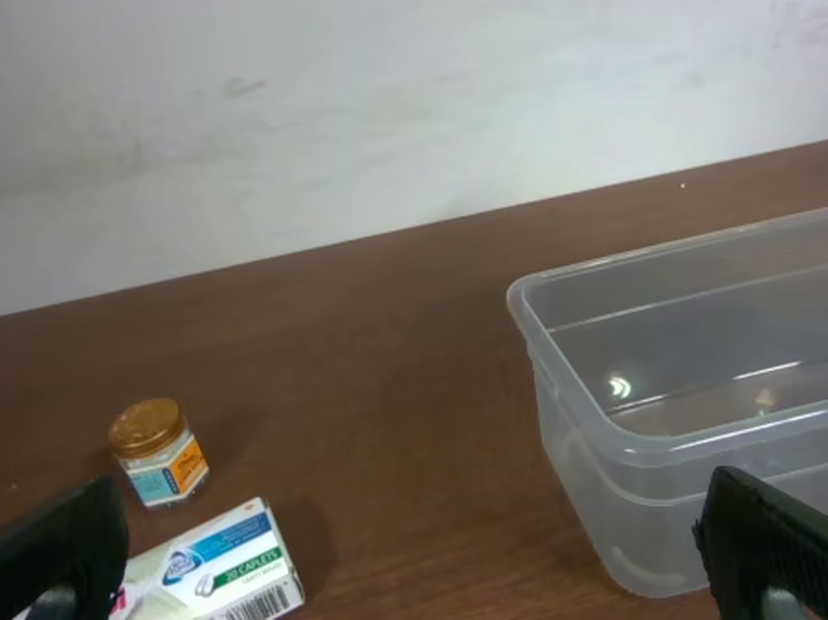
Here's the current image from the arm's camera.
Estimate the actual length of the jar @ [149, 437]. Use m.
around 0.058m
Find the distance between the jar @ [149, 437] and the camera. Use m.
around 0.314m
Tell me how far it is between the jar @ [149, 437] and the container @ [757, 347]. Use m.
around 0.344m
